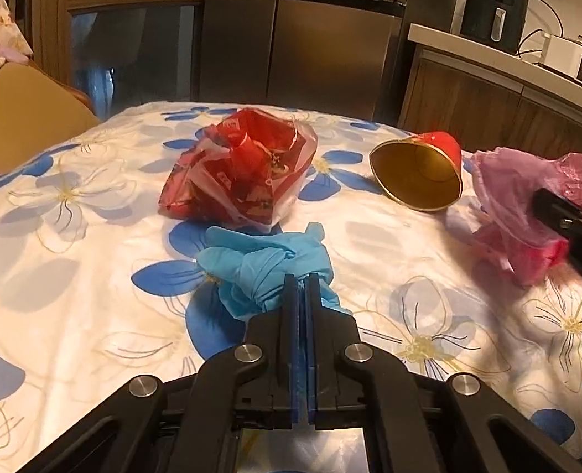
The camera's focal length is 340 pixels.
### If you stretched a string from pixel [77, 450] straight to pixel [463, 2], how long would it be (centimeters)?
156.3 cm

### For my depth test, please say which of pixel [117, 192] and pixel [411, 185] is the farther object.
pixel [411, 185]

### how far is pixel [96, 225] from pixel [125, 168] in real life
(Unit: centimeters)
8.1 cm

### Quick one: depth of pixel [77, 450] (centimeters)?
5.0 cm

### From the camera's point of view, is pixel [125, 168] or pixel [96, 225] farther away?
pixel [125, 168]

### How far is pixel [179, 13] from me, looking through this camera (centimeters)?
101.0 cm

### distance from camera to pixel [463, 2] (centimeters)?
101.4 cm

